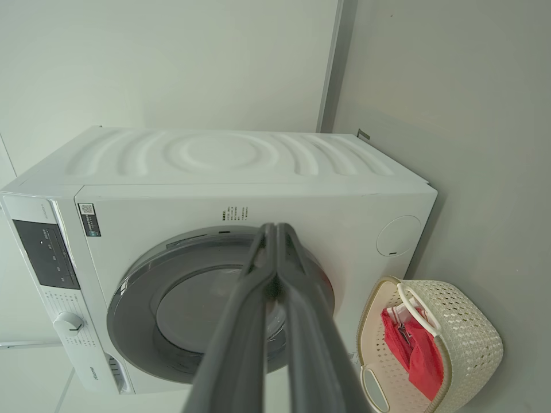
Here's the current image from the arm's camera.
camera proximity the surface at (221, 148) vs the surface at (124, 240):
The surface at (124, 240)
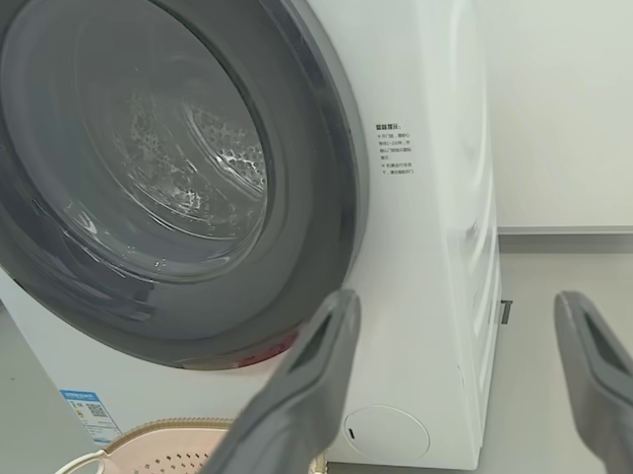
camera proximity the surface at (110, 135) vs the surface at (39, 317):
The surface at (110, 135)
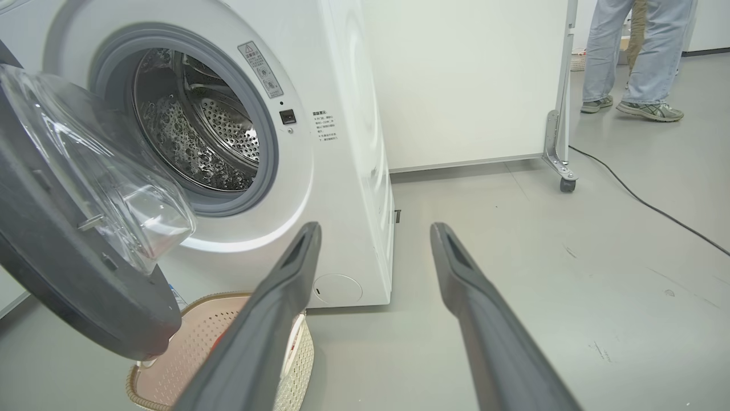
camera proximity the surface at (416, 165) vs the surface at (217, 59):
The surface at (217, 59)
